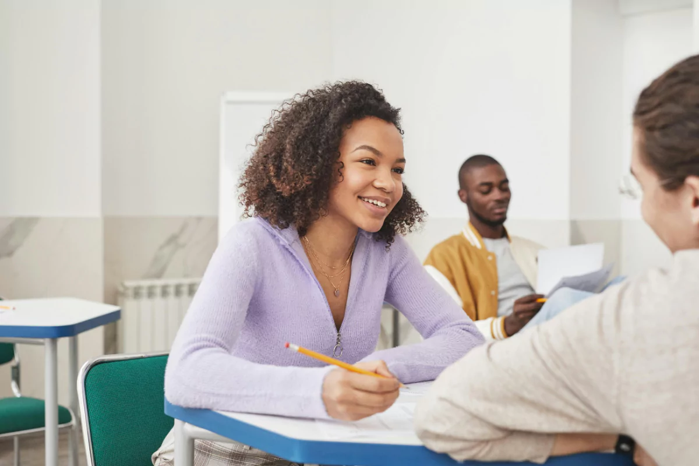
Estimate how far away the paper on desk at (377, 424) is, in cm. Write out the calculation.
Edges: (314, 422), (414, 426)
Actual span ≈ 14.9 cm
Span in the image = √((414 − 314)² + (426 − 422)²) = 100 px
Focal length ≈ 710 px
Distance = focal length × actual span ÷ span in the image = 710 × 14.9 ÷ 100 = 105.8 cm
